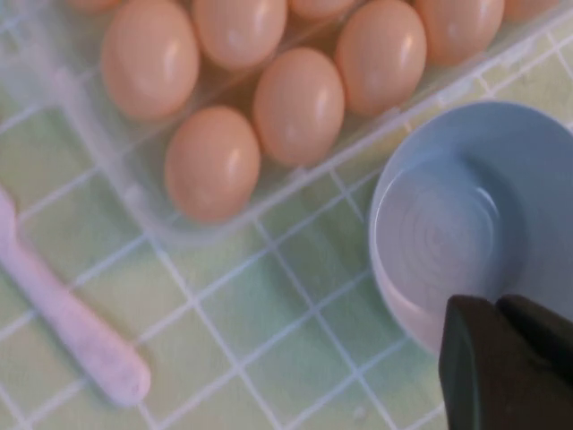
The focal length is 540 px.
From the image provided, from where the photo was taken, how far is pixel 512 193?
0.971 ft

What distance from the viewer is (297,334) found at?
284mm

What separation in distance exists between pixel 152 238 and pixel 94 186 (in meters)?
0.039

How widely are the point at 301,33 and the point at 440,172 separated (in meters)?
0.104

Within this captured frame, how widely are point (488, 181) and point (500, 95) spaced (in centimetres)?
4.8

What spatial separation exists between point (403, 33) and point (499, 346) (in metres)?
0.192

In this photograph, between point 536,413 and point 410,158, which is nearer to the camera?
point 536,413

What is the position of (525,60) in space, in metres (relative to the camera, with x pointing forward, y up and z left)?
(0.302, 0.088, -0.130)

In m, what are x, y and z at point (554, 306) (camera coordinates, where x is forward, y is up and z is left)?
(0.279, -0.044, -0.135)

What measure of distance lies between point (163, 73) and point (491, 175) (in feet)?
0.587

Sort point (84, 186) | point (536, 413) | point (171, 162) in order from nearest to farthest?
point (536, 413) → point (171, 162) → point (84, 186)

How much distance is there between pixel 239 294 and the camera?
0.281 metres

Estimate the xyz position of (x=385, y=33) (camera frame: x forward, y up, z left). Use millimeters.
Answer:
(248, 85, -44)

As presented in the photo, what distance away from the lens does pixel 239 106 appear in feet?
0.925

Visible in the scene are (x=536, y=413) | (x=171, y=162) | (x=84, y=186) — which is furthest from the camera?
(x=84, y=186)

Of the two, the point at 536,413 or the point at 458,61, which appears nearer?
the point at 536,413

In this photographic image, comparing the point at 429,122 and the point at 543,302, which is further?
the point at 543,302

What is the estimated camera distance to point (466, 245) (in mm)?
294

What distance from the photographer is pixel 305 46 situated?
11.28 inches

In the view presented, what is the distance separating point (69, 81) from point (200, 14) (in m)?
0.080

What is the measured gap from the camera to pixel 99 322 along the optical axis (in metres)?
0.268

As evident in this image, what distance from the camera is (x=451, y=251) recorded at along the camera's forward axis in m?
0.293

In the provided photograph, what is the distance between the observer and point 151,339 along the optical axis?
27.6 centimetres
